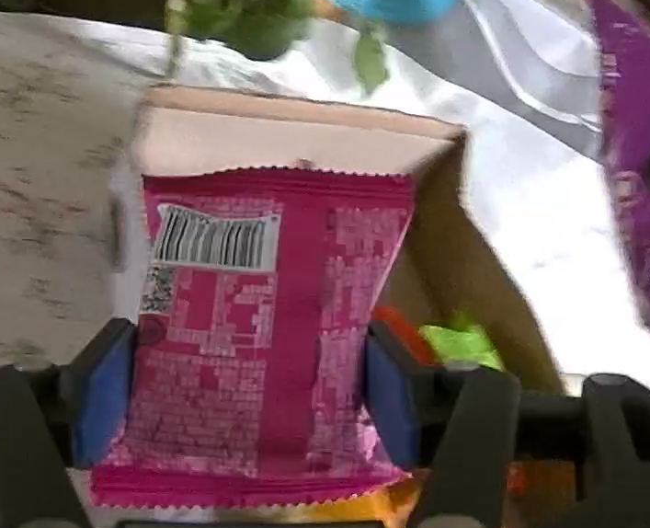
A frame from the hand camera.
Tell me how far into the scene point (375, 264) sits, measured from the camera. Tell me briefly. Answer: Point (375, 264) has a depth from the camera of 15.0cm.
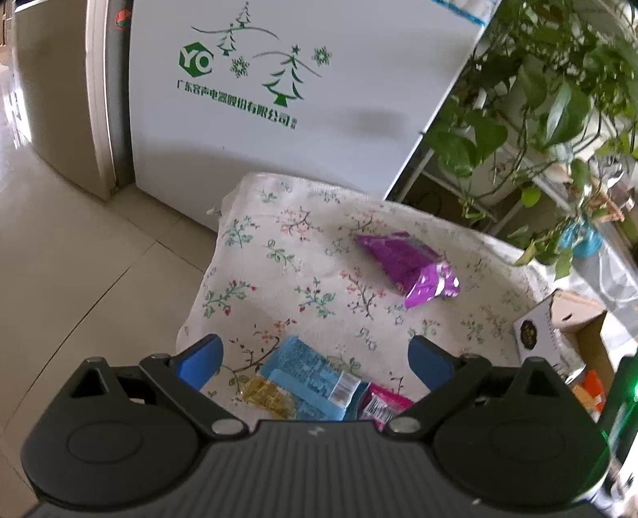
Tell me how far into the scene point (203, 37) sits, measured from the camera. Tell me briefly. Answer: Point (203, 37) has a depth from the camera of 31.9cm.
